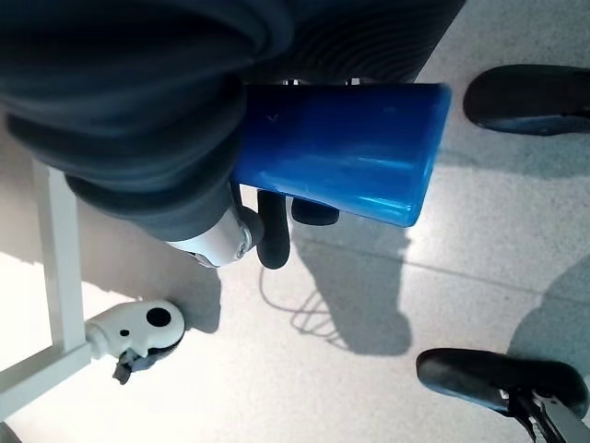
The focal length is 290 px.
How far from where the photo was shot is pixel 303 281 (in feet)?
1.604

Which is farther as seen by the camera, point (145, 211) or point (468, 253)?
point (468, 253)

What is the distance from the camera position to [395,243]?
1.431 feet

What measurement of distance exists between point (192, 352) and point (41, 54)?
632mm

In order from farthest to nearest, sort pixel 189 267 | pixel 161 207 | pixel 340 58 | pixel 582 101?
pixel 189 267
pixel 582 101
pixel 340 58
pixel 161 207

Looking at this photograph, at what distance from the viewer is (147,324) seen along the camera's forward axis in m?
0.508

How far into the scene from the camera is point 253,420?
57.5cm

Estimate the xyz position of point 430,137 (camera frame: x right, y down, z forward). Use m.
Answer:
(0.035, -0.023, 0.068)

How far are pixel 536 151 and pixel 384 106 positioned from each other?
42.3cm

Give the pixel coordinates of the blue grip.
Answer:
(341, 151)

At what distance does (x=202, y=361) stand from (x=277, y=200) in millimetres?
554

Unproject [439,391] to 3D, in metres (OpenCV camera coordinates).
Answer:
(0.241, 0.239, 0.449)

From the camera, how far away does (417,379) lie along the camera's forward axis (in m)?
0.469

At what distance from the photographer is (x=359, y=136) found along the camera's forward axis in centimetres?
7.5

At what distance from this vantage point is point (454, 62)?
1.217 ft

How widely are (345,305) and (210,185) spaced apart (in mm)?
447

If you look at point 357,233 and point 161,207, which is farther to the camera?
point 357,233

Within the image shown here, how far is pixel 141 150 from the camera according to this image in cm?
5.0
